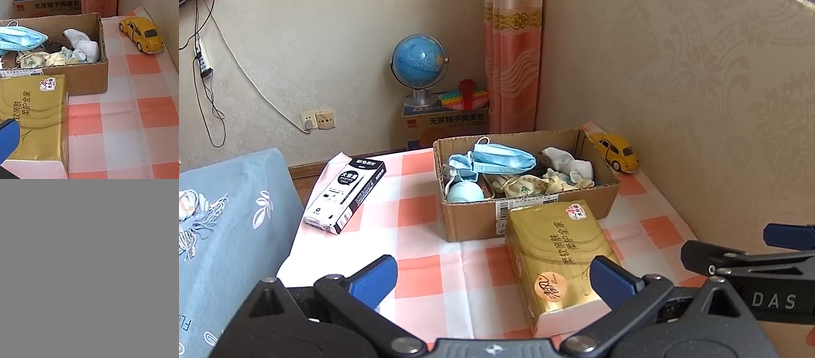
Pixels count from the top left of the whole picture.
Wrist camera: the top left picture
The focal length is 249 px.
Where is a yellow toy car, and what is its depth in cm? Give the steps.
Pixel: (142, 34)
Opposite edges: (134, 42), (154, 23)
Size in the image = sqrt((154 - 134)**2 + (42 - 23)**2) = 28 px
Real size ~ 5.4 cm
Distance from the camera = focal length * real size / size in the image = 249 * 5.4 / 28 = 48.0 cm
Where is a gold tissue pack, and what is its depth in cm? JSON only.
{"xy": [32, 120], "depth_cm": 26.9}
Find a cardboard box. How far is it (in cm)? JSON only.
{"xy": [75, 75], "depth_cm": 34.7}
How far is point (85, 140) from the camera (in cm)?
31.7
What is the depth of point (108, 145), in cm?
31.0
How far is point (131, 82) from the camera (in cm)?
39.9
